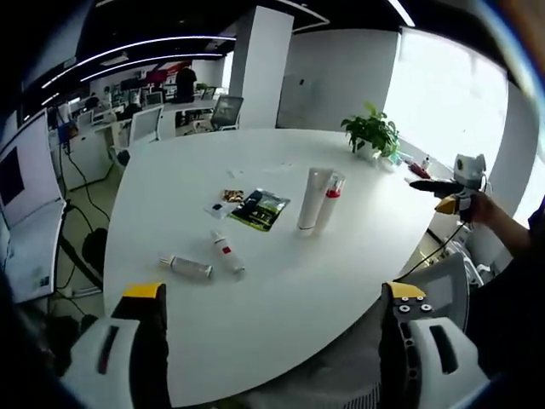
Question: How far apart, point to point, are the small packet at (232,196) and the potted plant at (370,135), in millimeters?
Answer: 899 millimeters

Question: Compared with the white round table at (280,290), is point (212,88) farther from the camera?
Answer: yes

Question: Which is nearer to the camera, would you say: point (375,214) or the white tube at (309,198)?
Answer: the white tube at (309,198)

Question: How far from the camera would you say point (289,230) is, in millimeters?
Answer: 456 millimeters

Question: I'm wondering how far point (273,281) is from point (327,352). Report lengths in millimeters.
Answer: 182 millimeters

